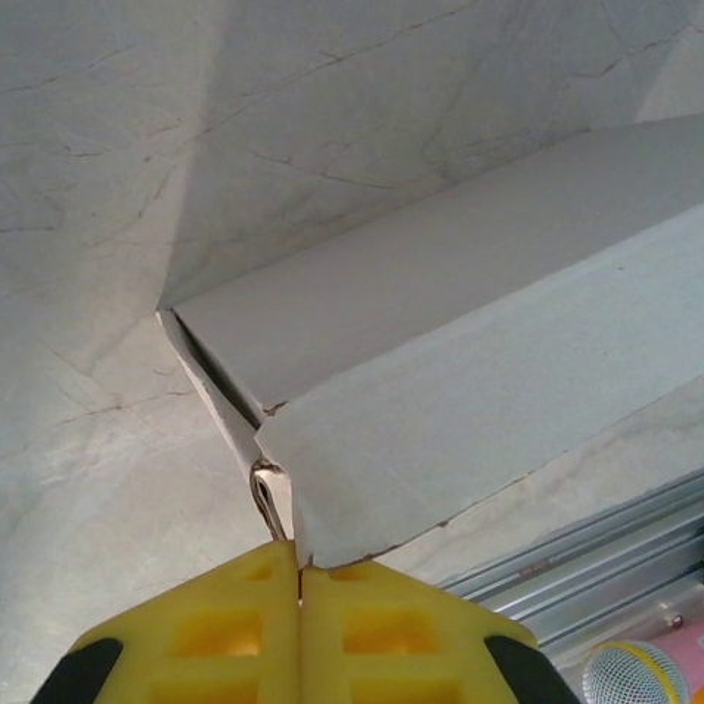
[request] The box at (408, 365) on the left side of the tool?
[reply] No.
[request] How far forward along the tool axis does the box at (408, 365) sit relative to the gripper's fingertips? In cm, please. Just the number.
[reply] 2.2
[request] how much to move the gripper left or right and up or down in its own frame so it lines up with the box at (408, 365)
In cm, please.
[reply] right by 1.9 and up by 2.7
